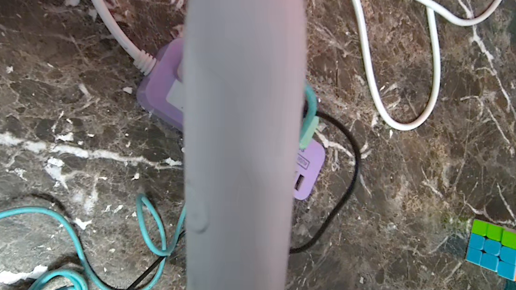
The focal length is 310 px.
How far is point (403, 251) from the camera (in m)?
0.376
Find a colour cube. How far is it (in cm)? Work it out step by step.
Location: (502, 249)
Opposite edges: (498, 274), (508, 229)
Apparent size = √((508 - 498)² + (274 - 229)²) = 46 px
Real size ≈ 5.6 cm
Distance = focal length · real size / apparent size = 310 · 5.6 / 46 = 37.7 cm
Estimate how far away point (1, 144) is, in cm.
19.4
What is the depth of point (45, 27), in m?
0.200
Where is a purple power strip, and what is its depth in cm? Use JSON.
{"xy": [160, 91], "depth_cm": 20.5}
